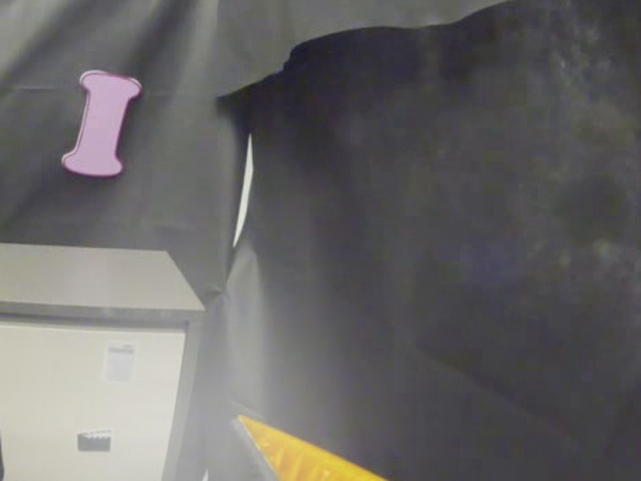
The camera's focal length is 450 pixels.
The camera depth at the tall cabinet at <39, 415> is 38 centimeters.
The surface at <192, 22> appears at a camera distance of 104 centimeters.
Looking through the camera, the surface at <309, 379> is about 80 centimeters away.
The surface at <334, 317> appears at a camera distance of 76 centimeters.
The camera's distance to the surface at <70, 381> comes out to 38 centimeters.
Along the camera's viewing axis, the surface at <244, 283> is 100 centimeters out.
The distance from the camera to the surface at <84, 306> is 37 centimeters.
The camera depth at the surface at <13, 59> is 81 centimeters.
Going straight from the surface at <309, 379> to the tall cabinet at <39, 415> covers 51 centimeters.
